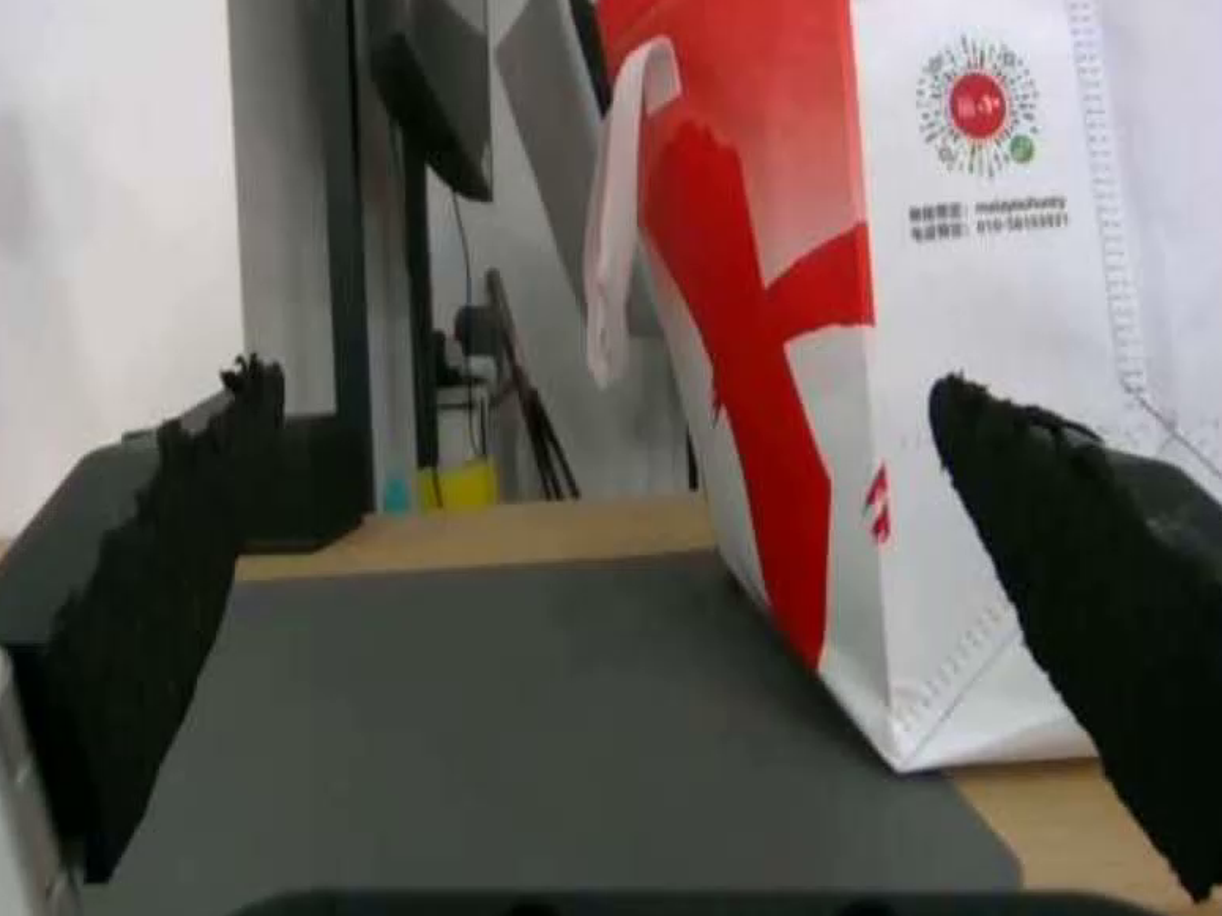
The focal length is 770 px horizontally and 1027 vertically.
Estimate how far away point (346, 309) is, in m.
0.980
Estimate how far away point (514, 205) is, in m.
3.020
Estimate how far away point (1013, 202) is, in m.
0.284
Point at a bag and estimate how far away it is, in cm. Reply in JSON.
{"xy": [861, 156], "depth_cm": 29.5}
